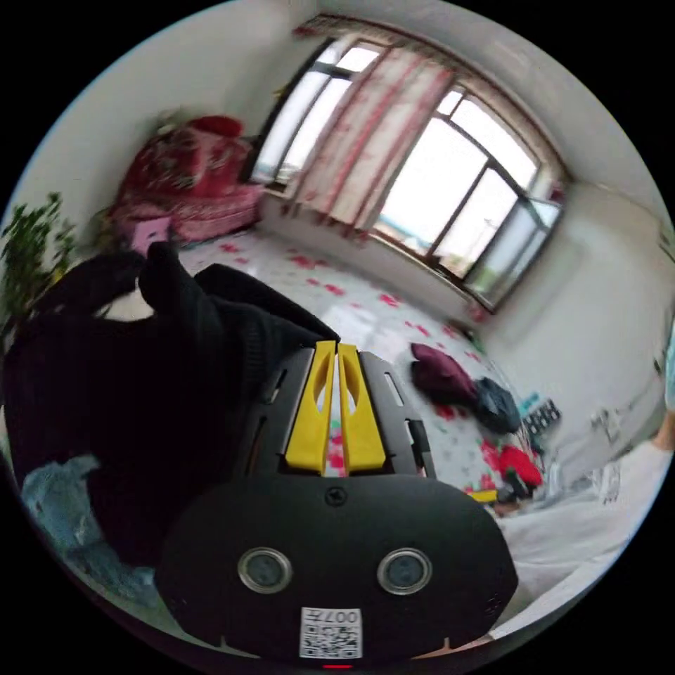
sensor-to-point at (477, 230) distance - 161.2 centimeters
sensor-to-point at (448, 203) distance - 151.8 centimeters
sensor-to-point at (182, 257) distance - 84.5 centimeters
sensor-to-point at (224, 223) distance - 115.0 centimeters
